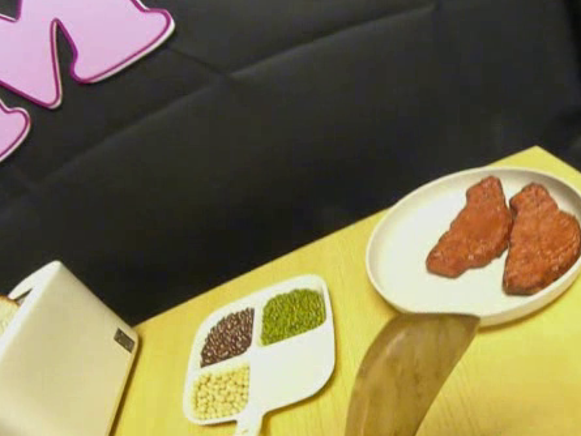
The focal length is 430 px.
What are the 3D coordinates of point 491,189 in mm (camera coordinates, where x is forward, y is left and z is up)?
(364, -188, 35)

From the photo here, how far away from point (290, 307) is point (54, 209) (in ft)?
1.34

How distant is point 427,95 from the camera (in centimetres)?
55.4

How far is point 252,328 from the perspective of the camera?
0.39m

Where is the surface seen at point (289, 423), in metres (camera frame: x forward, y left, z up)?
(0.276, 0.006, -0.171)

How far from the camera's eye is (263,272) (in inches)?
19.19

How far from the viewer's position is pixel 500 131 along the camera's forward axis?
588mm

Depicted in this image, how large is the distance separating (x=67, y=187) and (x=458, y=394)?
1.849ft

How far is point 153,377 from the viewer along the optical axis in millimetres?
416

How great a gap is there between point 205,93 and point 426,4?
1.081 ft

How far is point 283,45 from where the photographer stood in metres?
0.51

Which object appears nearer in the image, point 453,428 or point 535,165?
point 453,428

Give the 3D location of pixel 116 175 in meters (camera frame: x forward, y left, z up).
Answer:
(0.549, 0.243, 0.072)

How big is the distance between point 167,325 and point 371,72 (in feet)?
1.50

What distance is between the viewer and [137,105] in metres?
0.51

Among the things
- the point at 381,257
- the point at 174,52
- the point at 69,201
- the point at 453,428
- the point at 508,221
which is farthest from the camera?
the point at 69,201

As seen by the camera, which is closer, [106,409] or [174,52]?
[106,409]

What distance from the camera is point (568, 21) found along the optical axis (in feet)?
1.68

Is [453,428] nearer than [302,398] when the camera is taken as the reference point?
Yes

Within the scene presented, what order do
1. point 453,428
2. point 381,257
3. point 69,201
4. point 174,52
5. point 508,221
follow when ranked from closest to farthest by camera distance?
point 453,428
point 508,221
point 381,257
point 174,52
point 69,201

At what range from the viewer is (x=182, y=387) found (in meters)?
0.38

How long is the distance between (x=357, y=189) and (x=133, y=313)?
423mm

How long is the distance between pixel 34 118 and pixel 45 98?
3.5 centimetres
